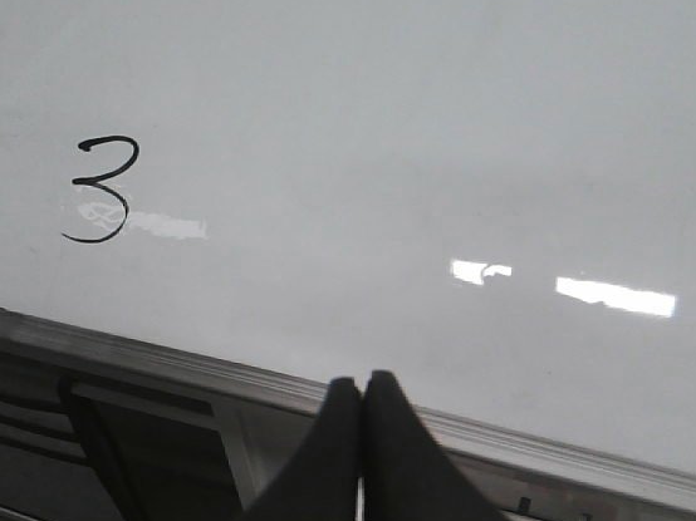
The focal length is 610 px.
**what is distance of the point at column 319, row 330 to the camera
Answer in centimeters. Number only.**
35.7

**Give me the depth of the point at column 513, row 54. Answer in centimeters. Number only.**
31.9

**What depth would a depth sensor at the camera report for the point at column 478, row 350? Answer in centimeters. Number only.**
33.3

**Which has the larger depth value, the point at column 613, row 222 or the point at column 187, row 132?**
point at column 187, row 132

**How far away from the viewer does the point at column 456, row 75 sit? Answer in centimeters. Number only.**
32.8

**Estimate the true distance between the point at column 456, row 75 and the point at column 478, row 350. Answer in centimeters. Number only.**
14.9

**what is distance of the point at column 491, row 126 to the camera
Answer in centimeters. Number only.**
32.4

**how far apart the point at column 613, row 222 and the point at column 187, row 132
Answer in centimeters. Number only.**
24.6

